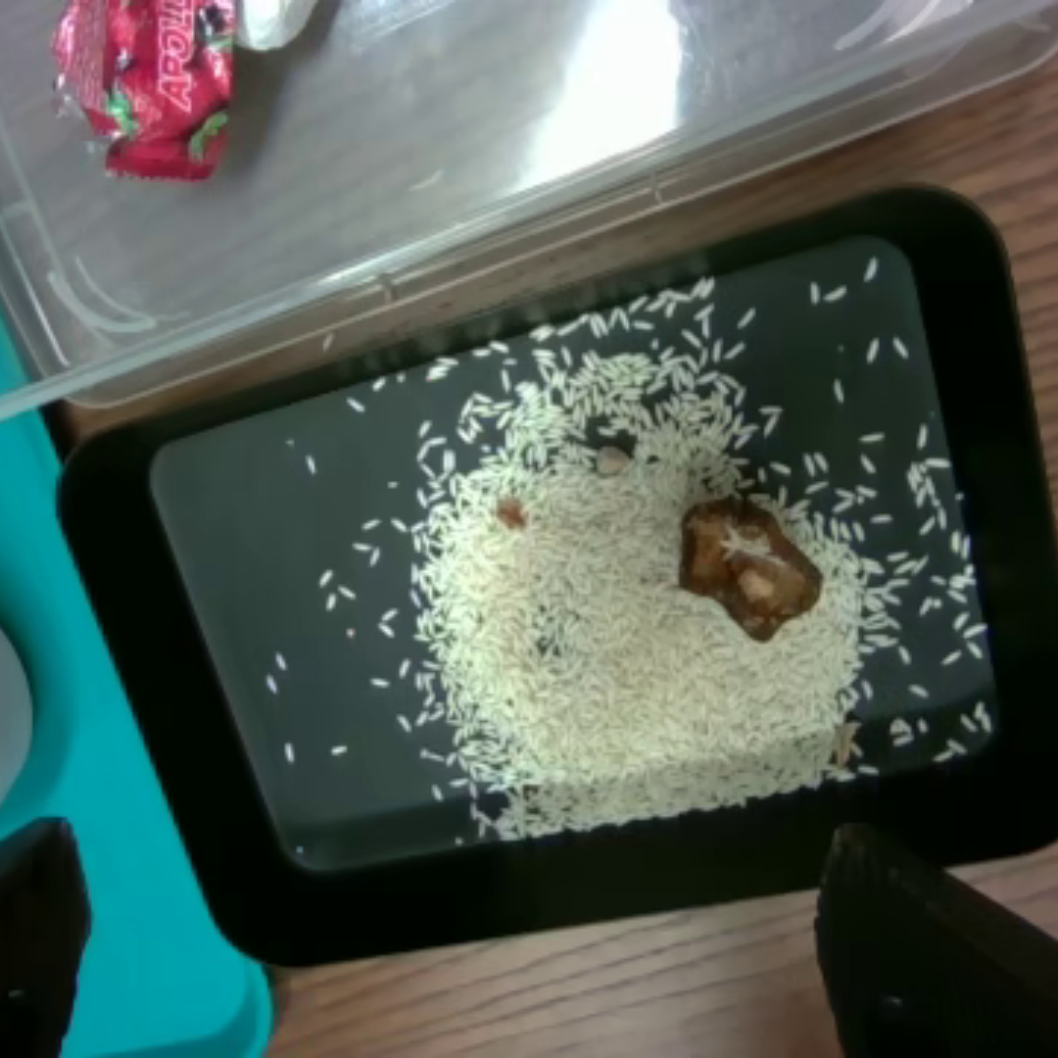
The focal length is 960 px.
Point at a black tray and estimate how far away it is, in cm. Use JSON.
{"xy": [342, 880], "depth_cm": 34.6}
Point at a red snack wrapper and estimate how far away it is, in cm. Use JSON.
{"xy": [139, 48], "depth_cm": 24.0}
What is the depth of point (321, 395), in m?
0.308
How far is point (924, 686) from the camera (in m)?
0.297
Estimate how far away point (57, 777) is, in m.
0.360
